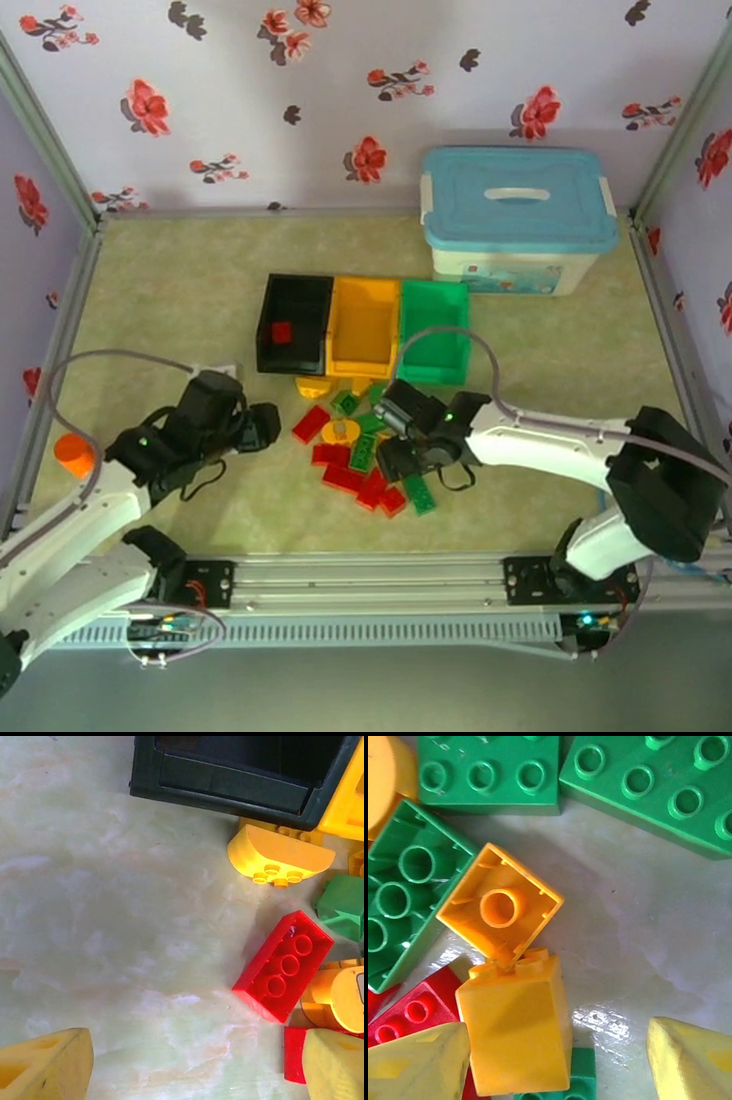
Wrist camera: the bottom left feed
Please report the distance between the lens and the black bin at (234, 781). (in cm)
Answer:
18.9 cm.
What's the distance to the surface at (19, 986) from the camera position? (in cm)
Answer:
17.8 cm.
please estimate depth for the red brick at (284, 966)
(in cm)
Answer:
19.6 cm.
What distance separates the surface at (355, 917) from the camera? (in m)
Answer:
0.204 m.
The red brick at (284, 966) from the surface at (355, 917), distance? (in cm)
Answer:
5.8 cm.
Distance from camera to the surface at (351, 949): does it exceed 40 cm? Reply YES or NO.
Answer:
NO.
